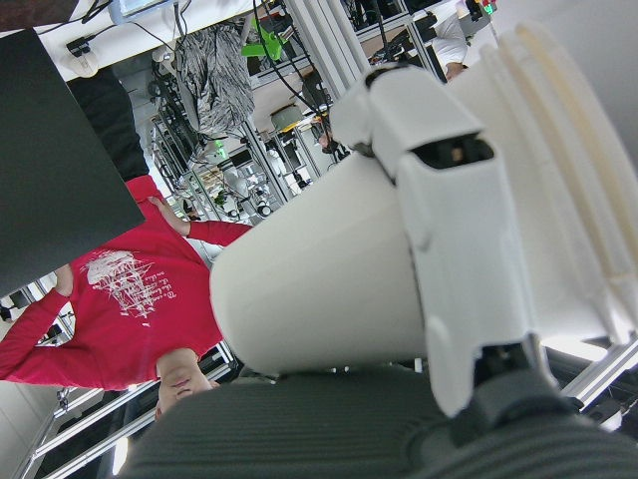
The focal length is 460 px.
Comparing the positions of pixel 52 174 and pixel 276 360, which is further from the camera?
pixel 52 174

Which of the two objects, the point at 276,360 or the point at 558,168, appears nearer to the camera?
the point at 558,168

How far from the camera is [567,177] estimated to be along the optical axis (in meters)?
0.08

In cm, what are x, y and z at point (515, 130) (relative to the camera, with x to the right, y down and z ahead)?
(3.7, -2.1, 8.7)

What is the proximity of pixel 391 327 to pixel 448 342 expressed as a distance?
28 mm

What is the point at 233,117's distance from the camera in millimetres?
2047

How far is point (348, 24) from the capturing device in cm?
60.2

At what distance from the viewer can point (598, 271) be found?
3.30 inches

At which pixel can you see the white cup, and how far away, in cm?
[340,278], 10.5 cm

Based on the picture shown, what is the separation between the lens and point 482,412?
0.233ft

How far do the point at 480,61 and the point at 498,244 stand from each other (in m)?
0.04

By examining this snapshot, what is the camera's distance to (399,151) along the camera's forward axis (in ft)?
0.28

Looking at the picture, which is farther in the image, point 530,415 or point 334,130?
point 334,130

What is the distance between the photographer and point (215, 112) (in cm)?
193.2

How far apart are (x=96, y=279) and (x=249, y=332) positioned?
1242 mm

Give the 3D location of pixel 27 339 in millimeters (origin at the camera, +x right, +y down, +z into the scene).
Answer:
(-744, 245, 1168)

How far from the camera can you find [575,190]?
8.3 cm
